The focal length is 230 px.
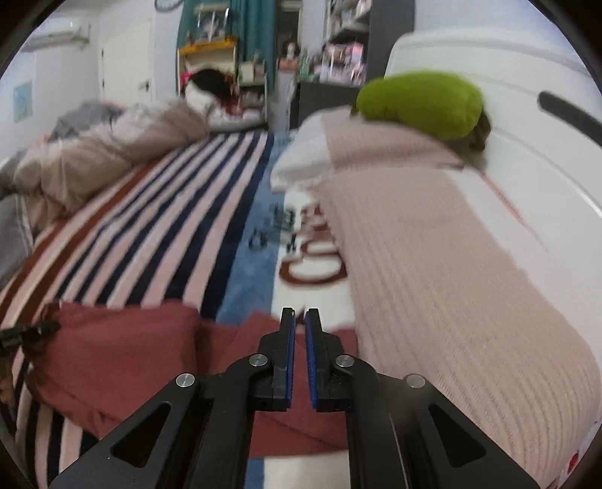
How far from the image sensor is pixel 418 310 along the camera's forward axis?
0.708 feet

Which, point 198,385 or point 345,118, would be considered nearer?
point 198,385

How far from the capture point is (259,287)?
318mm

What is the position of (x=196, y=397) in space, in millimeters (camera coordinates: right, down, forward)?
(-33, 47, 61)

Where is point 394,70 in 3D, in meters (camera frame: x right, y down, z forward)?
(0.467, -0.881, 0.756)

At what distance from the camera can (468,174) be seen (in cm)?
39.1

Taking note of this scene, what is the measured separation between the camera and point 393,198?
1.140 feet

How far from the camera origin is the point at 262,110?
2084 mm

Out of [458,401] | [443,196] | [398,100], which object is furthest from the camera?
[398,100]

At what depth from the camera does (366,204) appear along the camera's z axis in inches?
13.85

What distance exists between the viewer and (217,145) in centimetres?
83.6

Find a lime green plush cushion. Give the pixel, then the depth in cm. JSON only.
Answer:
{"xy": [421, 101], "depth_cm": 37.4}

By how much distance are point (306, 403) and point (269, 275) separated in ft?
0.624

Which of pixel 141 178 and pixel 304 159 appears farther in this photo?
pixel 141 178

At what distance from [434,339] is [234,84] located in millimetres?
2101

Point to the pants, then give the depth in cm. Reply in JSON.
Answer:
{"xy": [124, 350], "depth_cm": 20.8}

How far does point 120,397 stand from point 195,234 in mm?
310

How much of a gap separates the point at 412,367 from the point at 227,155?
0.806 meters

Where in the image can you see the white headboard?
(527, 124)

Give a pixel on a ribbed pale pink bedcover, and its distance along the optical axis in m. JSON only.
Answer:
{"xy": [452, 282], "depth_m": 0.228}

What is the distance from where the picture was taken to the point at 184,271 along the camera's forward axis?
0.336 meters
